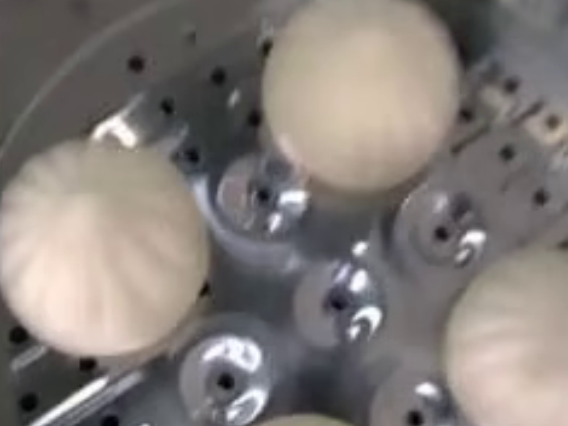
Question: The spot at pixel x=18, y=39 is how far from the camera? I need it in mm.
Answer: The camera is 283mm from the spot at pixel x=18, y=39.

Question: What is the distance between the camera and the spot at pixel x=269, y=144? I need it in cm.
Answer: About 32.2cm from the camera.

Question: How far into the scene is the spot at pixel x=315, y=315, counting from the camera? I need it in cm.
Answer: 30.3cm.

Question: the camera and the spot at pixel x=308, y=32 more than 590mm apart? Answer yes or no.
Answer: no

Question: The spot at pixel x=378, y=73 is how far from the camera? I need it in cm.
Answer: Somewhere near 29.5cm.

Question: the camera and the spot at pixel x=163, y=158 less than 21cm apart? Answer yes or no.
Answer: no

